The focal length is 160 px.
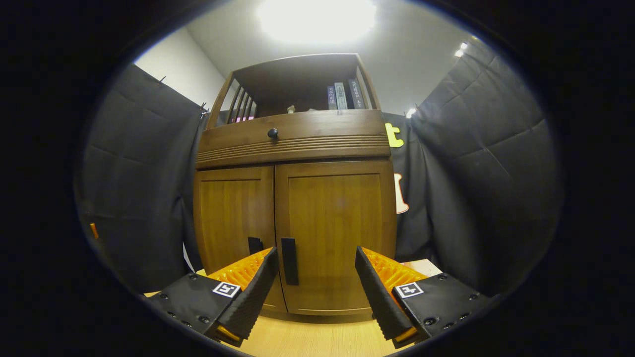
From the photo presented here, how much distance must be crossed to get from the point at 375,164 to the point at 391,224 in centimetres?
16.2

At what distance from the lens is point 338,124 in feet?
1.233

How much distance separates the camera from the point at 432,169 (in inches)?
37.39

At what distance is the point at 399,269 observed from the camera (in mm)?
91

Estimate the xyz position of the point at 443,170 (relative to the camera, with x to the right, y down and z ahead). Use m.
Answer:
(0.824, -0.085, 0.810)

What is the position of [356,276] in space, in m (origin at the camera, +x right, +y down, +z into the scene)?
(0.093, 0.260, 0.316)

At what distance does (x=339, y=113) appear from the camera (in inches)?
15.12

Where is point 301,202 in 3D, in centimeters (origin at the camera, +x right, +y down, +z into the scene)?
(-3.8, 5.2, 35.2)

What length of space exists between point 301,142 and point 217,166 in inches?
10.06

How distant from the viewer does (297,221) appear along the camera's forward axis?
34.6 centimetres

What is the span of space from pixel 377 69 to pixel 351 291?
5.955 ft

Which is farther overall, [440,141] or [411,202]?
[411,202]

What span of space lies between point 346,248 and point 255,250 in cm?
20.5

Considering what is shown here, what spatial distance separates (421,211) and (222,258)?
125.0 cm

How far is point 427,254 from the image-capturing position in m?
0.878

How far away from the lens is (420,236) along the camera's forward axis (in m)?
0.958

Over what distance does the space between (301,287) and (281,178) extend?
32.0cm

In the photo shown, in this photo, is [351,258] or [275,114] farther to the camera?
[275,114]

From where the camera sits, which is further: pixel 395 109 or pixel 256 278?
pixel 395 109

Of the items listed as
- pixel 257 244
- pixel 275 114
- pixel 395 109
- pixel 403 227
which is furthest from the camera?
pixel 395 109

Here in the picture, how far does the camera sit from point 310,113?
391 mm

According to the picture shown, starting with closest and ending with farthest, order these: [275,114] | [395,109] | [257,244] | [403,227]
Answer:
[257,244] → [275,114] → [403,227] → [395,109]

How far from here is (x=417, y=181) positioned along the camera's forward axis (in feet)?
3.522
